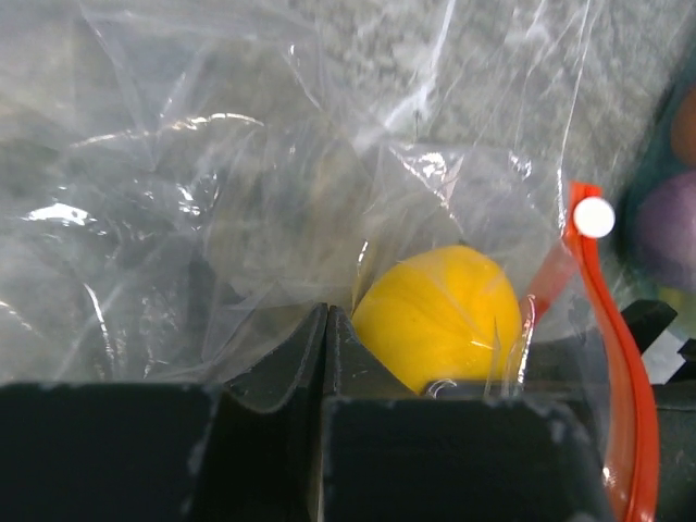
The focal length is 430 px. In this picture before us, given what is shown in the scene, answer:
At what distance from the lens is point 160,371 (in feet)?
0.45

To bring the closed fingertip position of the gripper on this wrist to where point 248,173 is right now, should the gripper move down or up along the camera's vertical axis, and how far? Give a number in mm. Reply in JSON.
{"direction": "up", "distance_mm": 48}

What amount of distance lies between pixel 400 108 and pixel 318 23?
0.05 meters

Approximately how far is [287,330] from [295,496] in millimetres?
94

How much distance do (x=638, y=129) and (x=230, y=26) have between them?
287mm

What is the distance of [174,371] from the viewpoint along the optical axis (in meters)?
0.14

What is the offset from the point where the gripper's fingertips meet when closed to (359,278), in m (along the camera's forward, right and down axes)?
(0.026, 0.011, -0.011)

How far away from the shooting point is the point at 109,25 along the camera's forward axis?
0.368 ft

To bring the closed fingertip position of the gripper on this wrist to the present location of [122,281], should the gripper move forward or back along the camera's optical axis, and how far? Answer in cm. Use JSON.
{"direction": "back", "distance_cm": 2.4}

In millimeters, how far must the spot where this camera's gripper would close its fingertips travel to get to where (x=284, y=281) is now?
21

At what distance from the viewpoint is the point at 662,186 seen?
276 millimetres

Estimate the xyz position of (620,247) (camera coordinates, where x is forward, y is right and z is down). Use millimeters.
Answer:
(304, 198, -12)

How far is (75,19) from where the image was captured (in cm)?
10.8

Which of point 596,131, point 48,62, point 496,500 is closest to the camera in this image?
point 496,500

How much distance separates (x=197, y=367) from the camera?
14.3cm

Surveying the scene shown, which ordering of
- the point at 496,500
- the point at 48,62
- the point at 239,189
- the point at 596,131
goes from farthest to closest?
the point at 596,131 → the point at 239,189 → the point at 48,62 → the point at 496,500

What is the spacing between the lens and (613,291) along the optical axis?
312mm

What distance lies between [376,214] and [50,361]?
0.396ft

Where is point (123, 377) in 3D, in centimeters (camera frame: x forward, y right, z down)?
(13.0, -6.9, 3.5)

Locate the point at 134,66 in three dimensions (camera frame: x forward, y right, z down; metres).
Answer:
(0.117, -0.059, -0.055)

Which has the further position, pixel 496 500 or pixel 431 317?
pixel 431 317

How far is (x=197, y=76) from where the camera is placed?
0.13m

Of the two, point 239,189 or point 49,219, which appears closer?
point 49,219

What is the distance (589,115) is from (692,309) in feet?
0.57

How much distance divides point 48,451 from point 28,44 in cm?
11.5

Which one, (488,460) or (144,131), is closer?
(488,460)

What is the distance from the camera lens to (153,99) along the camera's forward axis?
0.12 m
